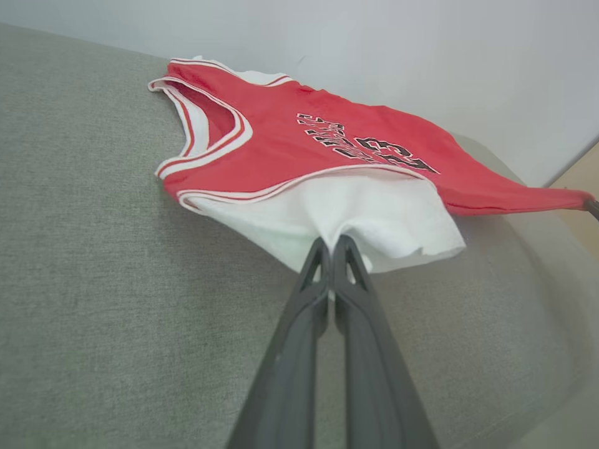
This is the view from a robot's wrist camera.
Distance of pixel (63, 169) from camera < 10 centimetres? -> No
